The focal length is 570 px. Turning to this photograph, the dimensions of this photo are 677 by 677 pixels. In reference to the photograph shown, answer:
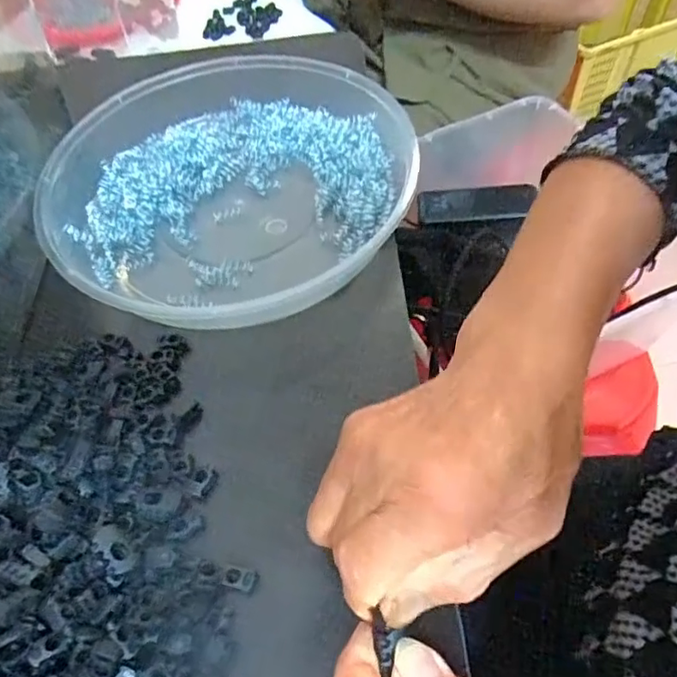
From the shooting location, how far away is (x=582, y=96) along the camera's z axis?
56.85 inches

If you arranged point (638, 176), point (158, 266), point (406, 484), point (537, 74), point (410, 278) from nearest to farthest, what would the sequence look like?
point (406, 484) < point (638, 176) < point (158, 266) < point (410, 278) < point (537, 74)

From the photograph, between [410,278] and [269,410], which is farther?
[410,278]

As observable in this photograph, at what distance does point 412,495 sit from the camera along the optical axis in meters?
0.175

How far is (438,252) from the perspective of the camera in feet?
1.822

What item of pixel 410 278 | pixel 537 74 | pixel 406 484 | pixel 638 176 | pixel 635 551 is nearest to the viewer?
pixel 406 484

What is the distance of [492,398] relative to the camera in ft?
0.661

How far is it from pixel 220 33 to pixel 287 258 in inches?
19.67

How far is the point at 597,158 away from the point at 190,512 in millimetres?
255

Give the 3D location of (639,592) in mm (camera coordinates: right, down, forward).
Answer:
(149, 126, 284)

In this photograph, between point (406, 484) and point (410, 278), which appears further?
point (410, 278)

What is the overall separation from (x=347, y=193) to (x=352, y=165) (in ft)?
0.074

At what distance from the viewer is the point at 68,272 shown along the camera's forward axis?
1.026 feet

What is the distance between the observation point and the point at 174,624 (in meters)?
0.236

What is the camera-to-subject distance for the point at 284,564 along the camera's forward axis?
0.252 m

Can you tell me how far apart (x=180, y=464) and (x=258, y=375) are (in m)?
0.064

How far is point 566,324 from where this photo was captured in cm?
22.8

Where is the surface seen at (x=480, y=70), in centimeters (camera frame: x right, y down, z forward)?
(19.0, -35.9, 76.8)

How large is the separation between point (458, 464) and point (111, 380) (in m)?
0.208

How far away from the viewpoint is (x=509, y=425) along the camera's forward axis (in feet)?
0.627

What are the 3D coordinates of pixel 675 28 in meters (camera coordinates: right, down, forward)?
(0.795, -0.730, 1.350)

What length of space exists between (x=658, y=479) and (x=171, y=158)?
0.380 m

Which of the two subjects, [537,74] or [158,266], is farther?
[537,74]
